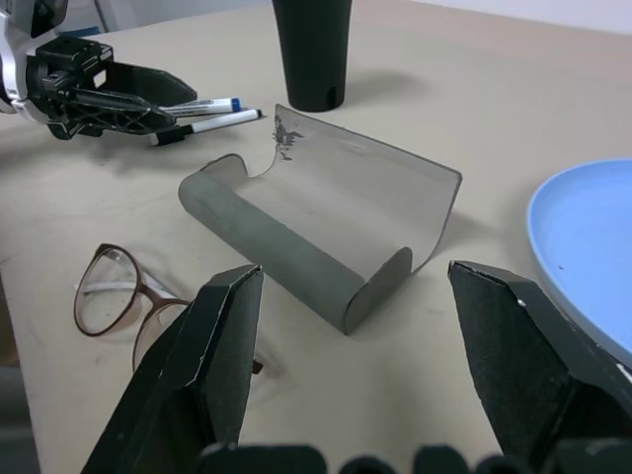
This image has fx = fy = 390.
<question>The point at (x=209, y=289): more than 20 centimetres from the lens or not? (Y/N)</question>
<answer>N</answer>
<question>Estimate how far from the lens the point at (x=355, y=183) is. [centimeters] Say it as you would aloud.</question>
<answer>twenty-four centimetres</answer>
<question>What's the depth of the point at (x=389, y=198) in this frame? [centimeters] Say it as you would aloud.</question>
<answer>twenty-three centimetres</answer>
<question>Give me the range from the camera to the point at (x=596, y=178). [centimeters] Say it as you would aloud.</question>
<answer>twenty-three centimetres</answer>
